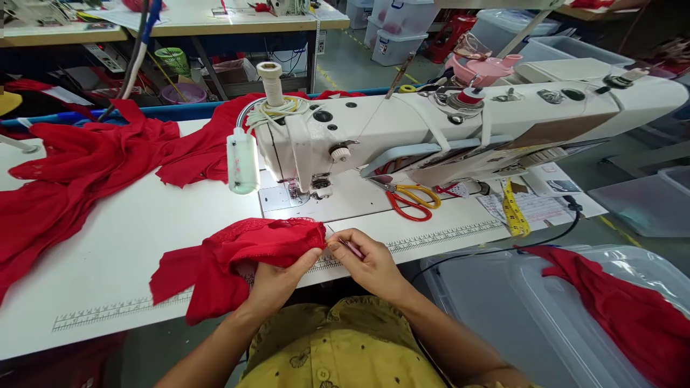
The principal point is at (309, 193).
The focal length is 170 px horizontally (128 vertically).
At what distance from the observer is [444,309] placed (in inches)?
25.67

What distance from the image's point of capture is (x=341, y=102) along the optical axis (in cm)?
16.1

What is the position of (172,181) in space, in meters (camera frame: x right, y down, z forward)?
(-0.263, -0.031, 0.325)

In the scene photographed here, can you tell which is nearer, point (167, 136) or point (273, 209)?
point (273, 209)

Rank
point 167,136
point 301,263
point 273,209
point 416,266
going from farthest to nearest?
point 416,266
point 167,136
point 273,209
point 301,263

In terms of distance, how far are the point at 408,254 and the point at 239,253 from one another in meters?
0.283

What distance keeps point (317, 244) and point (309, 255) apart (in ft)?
0.068

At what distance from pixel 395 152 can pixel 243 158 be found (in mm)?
142

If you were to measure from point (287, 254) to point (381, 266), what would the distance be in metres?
0.116

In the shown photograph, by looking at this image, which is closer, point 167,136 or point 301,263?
point 301,263

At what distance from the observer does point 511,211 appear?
33.1 centimetres

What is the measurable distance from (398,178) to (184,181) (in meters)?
0.447

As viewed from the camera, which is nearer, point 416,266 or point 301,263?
point 301,263

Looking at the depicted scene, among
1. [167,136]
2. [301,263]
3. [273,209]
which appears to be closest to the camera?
[301,263]

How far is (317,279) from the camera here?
10.61 inches

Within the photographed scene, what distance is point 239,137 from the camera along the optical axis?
0.164 metres

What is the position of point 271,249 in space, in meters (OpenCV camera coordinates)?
(-0.046, 0.090, 0.204)

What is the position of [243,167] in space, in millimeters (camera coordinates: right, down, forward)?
(-62, -31, 157)

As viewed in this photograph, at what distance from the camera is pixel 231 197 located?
332 millimetres

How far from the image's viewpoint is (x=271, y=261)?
0.694ft

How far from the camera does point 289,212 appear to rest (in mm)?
326

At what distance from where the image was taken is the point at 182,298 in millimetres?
251

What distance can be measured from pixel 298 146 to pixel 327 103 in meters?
0.093
